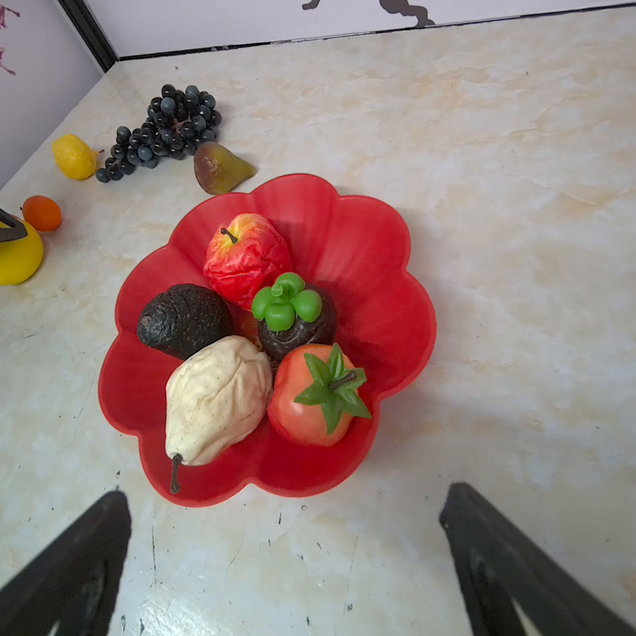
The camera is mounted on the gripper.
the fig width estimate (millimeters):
55
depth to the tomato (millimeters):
198
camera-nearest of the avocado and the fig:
avocado
